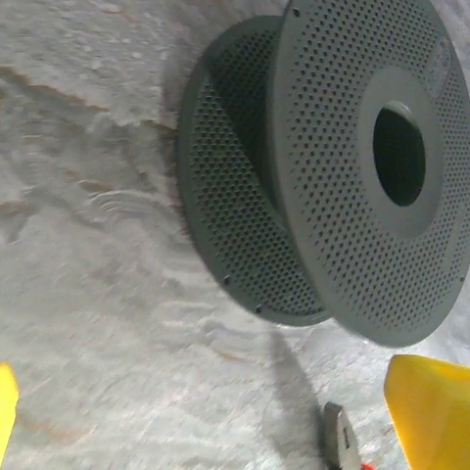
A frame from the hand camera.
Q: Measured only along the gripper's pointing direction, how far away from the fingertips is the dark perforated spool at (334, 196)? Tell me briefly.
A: 86 mm in the pointing direction.
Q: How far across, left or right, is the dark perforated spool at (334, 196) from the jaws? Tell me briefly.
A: Should be 58 mm right.
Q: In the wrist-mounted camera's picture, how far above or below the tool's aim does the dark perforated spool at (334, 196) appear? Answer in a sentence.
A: It's 17 mm up.
